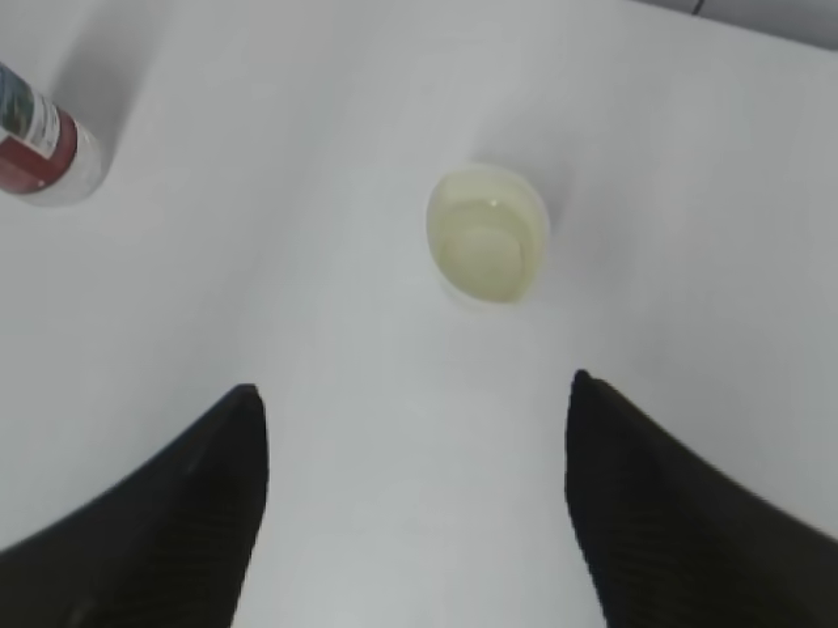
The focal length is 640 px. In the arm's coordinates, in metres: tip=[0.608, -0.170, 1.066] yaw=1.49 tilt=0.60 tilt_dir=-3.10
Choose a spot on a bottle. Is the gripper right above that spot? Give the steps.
Bottle: at (50, 156)
Going straight down, the gripper lands at: (447, 404)
Offset right in the picture ≈ -0.240 m
Offset up in the picture ≈ 0.154 m
Picture right, in the arm's axes = (cos(yaw), sin(yaw)) = (cos(1.49), sin(1.49)) = (0.081, 0.997)
Picture up, in the arm's axes = (-sin(yaw), cos(yaw)) = (-0.997, 0.081)
Move = offset right × picture right + offset up × picture up = -0.240 × (0.081, 0.997) + 0.154 × (-0.997, 0.081) = (-0.173, -0.227) m
Target = tip + move = (0.608, -0.170) + (-0.173, -0.227) = (0.435, -0.397) m
Distance to move = √((-0.173)² + (-0.227)²) = 0.285 m
Lined up (within 0.02 m)? 0.285 ≥ 0.02, so no
